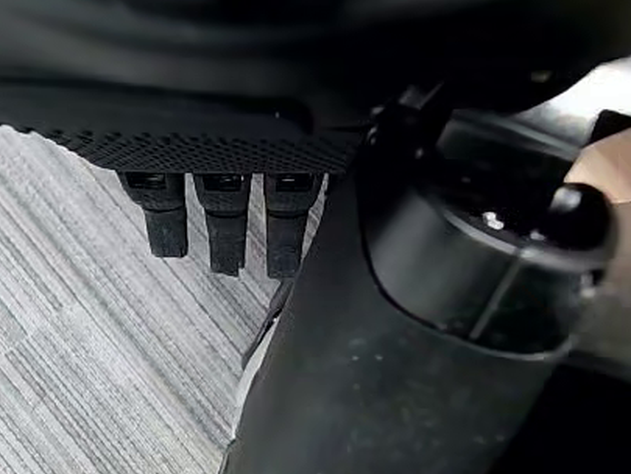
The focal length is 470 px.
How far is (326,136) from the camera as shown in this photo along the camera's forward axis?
0.068 metres

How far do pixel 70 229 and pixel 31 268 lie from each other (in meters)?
0.065

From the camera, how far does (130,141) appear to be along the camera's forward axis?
0.233ft

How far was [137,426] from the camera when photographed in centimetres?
53.2

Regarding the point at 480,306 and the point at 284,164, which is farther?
the point at 284,164

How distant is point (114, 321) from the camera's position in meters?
0.546

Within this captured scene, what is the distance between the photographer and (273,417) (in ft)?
0.274

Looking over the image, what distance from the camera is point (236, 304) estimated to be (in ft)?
1.873

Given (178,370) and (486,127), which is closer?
(486,127)

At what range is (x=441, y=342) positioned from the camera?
0.210ft

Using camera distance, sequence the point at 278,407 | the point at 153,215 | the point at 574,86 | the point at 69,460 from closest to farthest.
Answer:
the point at 574,86 → the point at 278,407 → the point at 153,215 → the point at 69,460

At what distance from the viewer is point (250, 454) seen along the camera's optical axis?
90mm

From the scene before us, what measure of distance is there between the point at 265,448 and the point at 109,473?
543 mm

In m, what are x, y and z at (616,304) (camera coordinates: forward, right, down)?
(0.094, 0.055, 0.013)

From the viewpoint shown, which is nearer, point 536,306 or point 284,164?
point 536,306

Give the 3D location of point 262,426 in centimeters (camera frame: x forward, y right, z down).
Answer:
(8.6, -1.0, 3.5)

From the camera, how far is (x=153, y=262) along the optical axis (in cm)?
56.3

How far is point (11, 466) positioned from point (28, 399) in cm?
7.6

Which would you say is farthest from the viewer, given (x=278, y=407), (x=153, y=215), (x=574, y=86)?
(x=153, y=215)

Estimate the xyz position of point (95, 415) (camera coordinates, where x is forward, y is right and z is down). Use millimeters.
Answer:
(526, -258, 209)

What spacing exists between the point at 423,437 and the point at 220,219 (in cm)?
9.7

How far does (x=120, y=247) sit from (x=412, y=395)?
1.815ft
